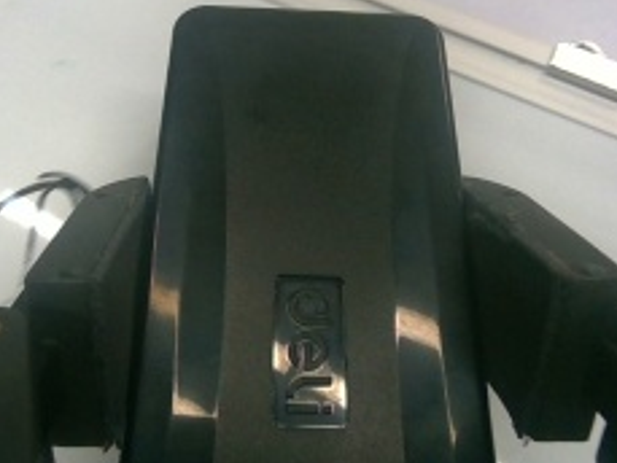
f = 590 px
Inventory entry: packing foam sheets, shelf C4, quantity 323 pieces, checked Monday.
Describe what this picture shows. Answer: A dark, rounded block-shaped object with a shiny logo plate sits between two black gripper fingers, with a pale surface behind it.
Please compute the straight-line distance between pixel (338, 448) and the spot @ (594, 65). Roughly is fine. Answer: roughly 12 centimeters
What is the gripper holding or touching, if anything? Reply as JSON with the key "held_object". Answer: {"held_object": "black plastic object with rounded corners"}
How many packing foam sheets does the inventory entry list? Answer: 323 pieces
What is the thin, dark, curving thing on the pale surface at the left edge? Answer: It looks like a thin black cable or cord.
